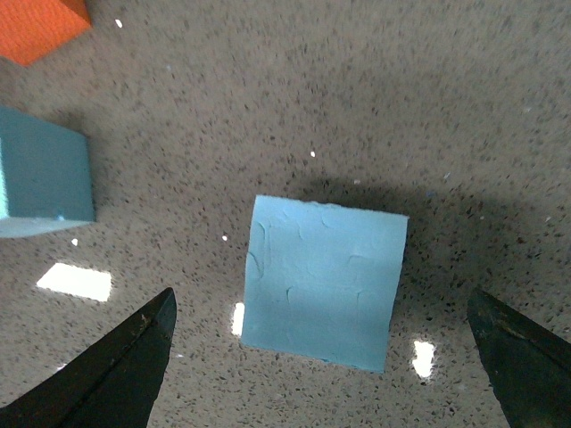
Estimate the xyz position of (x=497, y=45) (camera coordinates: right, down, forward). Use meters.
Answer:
(0.110, -0.090, 0.183)

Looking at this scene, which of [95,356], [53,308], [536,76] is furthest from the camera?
[53,308]

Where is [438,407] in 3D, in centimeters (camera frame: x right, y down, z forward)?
(7.7, 9.6, 17.8)

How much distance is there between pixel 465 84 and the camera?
18.5cm

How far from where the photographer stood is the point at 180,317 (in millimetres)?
211

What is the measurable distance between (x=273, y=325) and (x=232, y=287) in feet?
0.240

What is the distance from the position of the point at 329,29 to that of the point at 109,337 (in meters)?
0.195

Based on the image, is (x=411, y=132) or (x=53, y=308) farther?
(x=53, y=308)

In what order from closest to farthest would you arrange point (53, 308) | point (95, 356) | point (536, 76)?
point (95, 356)
point (536, 76)
point (53, 308)

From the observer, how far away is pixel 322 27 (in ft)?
0.668

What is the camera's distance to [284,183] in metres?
0.203

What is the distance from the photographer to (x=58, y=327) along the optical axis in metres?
0.230

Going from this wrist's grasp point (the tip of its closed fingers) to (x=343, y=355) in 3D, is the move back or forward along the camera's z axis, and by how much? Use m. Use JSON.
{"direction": "forward", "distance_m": 0.031}

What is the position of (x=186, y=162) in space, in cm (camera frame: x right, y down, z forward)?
(-6.1, -3.4, 21.7)

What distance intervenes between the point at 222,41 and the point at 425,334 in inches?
8.06

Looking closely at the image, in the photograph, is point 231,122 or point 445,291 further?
point 231,122

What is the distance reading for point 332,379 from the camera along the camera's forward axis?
0.624 ft

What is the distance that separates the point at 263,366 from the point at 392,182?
0.408 feet

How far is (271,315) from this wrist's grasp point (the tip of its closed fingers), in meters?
0.043

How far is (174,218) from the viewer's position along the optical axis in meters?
0.217

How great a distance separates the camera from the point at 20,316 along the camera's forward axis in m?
0.237

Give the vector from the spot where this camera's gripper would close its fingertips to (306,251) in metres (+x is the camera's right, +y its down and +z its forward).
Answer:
(0.000, -0.010, 0.036)

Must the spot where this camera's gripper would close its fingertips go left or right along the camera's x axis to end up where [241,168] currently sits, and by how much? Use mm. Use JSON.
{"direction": "left", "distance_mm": 34}

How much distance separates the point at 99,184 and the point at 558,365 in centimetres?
24.3

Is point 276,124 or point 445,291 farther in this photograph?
point 276,124

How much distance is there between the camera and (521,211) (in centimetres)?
17.5

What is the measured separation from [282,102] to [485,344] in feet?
0.530
